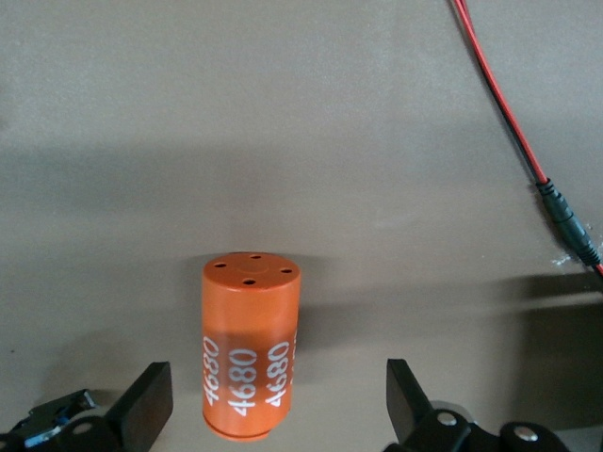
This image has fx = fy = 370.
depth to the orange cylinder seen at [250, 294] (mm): 152
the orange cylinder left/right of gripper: left
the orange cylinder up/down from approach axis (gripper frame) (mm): up: 37
